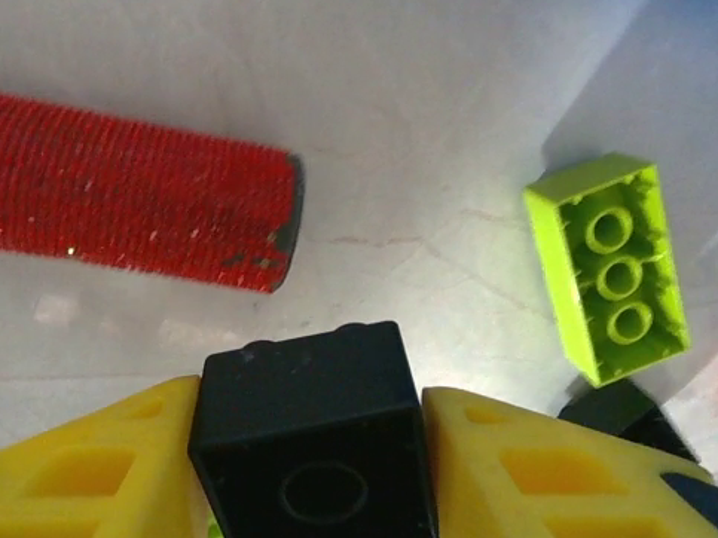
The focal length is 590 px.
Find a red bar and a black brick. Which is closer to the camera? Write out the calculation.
Red bar: pixel (54, 185), depth ≈ 13.0 cm
Black brick: pixel (306, 394), depth ≈ 8.0 cm
Comparison: 8.0 < 13.0
Closer to the camera: black brick
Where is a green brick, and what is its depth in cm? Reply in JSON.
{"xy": [605, 266], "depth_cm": 16.9}
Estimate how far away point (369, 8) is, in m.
0.163
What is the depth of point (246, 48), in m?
0.162
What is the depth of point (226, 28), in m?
0.160
